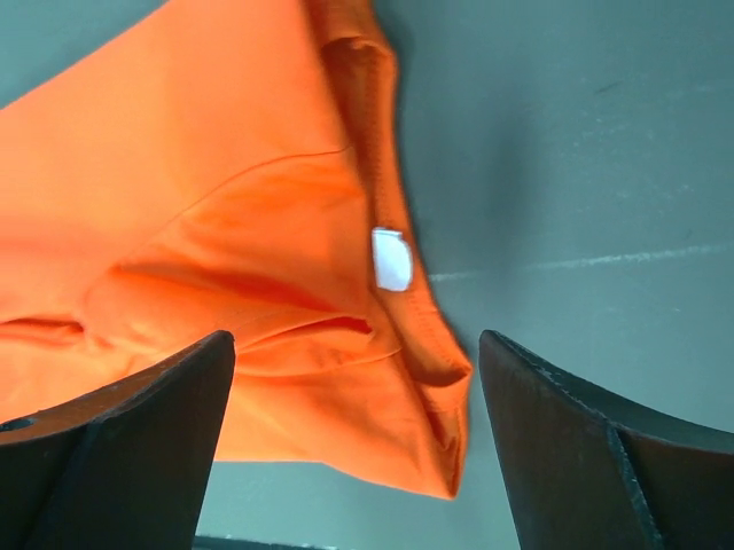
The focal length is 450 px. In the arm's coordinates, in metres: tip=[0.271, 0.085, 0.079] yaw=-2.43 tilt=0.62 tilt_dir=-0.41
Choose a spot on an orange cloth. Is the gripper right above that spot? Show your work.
Orange cloth: at (200, 180)
Spot straight below the gripper: (396, 284)
Error right in the picture ≈ -0.096 m
Error up in the picture ≈ 0.043 m
Picture right, in the arm's axes = (cos(yaw), sin(yaw)) = (cos(-2.43), sin(-2.43)) = (-0.757, -0.653)
Picture up, in the arm's axes = (-sin(yaw), cos(yaw)) = (0.653, -0.757)
Move = error right × picture right + error up × picture up = -0.096 × (-0.757, -0.653) + 0.043 × (0.653, -0.757) = (0.101, 0.030) m
New position = tip + move = (0.271, 0.085) + (0.101, 0.030) = (0.372, 0.115) m
Distance to move = √(0.101² + 0.030²) = 0.105 m
Lined up (within 0.02 m)? 0.105 ≥ 0.02, so no
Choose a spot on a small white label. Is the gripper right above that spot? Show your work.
Small white label: at (391, 254)
Spot straight below the gripper: (396, 284)
Error right in the picture ≈ -0.003 m
Error up in the picture ≈ 0.013 m
Picture right, in the arm's axes = (cos(yaw), sin(yaw)) = (cos(-2.43), sin(-2.43)) = (-0.757, -0.653)
Picture up, in the arm's axes = (-sin(yaw), cos(yaw)) = (0.653, -0.757)
Move = error right × picture right + error up × picture up = -0.003 × (-0.757, -0.653) + 0.013 × (0.653, -0.757) = (0.011, -0.008) m
New position = tip + move = (0.271, 0.085) + (0.011, -0.008) = (0.282, 0.077) m
Distance to move = √(0.011² + (-0.008)²) = 0.014 m
Lined up (within 0.02 m)? 0.014 < 0.02, so yes
